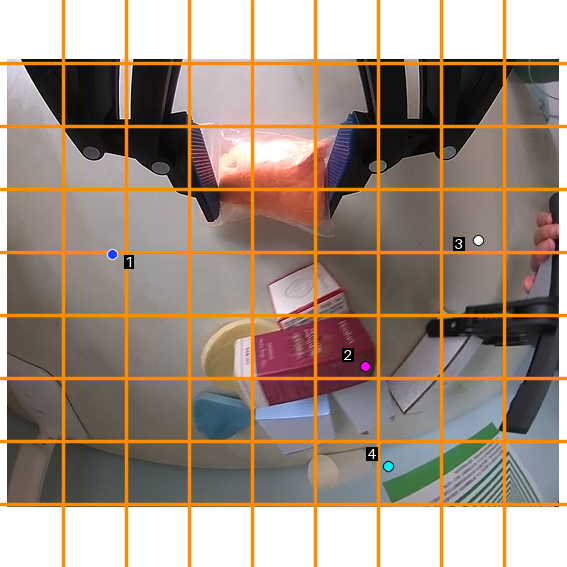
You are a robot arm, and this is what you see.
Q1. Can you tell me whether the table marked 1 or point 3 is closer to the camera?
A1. table marked 1

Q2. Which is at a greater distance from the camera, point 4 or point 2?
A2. point 4

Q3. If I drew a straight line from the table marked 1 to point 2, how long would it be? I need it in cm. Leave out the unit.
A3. 16.6

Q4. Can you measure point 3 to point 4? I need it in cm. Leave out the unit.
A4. 42.0

